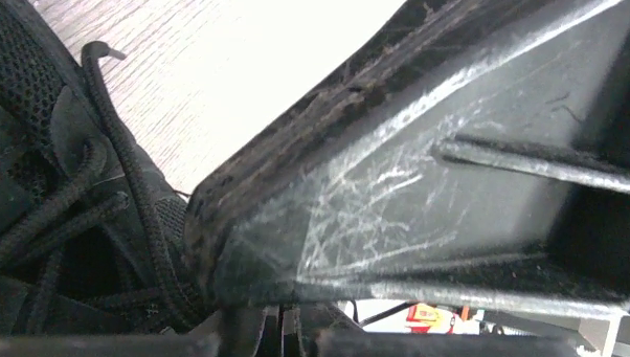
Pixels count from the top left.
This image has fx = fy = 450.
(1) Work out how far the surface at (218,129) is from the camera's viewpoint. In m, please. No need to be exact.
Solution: 0.26m
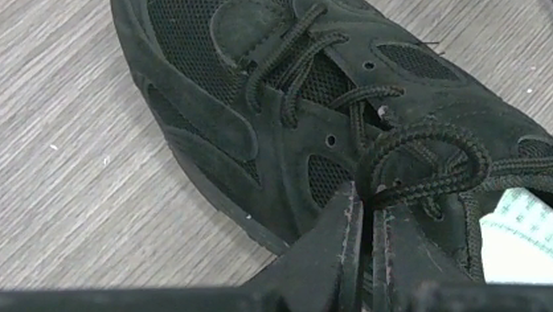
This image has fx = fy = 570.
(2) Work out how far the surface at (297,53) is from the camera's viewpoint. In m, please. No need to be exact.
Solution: 0.20m
